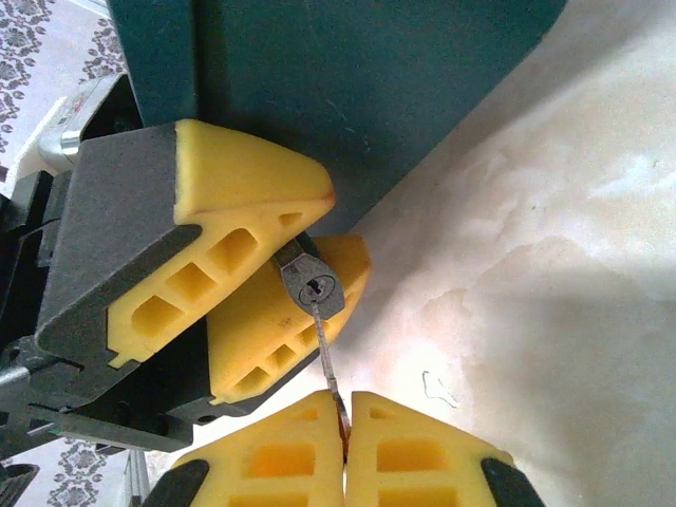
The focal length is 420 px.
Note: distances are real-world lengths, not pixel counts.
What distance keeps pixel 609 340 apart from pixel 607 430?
0.02 metres

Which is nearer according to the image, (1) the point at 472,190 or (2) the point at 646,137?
(2) the point at 646,137

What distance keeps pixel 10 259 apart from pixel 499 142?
0.453ft

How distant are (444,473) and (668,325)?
5.2cm

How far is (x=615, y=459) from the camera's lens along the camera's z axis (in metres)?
0.08

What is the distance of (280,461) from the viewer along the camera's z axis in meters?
0.07

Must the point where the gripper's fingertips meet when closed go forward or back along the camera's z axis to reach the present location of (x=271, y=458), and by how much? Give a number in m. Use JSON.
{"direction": "back", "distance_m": 0.021}

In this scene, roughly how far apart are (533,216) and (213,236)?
0.265 feet

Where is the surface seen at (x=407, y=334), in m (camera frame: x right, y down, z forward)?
(0.024, 0.026, 0.143)

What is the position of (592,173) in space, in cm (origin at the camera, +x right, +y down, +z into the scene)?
(6.0, -2.0, 9.7)

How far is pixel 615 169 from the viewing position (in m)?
0.09

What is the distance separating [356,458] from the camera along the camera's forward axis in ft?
0.21

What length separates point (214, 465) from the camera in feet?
0.20

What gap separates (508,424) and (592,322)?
1.25 inches

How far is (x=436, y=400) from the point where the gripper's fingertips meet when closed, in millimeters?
42

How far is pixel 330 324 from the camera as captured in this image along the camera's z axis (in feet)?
0.43

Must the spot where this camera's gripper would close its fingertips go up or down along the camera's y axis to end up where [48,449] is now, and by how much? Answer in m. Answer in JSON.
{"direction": "down", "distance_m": 0.276}

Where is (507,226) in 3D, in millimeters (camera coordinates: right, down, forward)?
(47, -9, 116)

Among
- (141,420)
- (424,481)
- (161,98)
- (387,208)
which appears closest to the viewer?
(424,481)

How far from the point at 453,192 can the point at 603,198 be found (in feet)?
0.17

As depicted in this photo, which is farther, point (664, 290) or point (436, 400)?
point (436, 400)

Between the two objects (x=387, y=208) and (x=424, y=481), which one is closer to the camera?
(x=424, y=481)

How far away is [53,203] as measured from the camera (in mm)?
116

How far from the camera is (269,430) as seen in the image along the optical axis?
0.07 meters

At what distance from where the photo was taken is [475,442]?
69 mm

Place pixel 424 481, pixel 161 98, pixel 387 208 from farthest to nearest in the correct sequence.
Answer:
1. pixel 387 208
2. pixel 161 98
3. pixel 424 481

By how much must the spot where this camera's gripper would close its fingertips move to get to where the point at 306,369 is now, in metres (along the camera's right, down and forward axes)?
(-0.016, 0.019, 0.110)
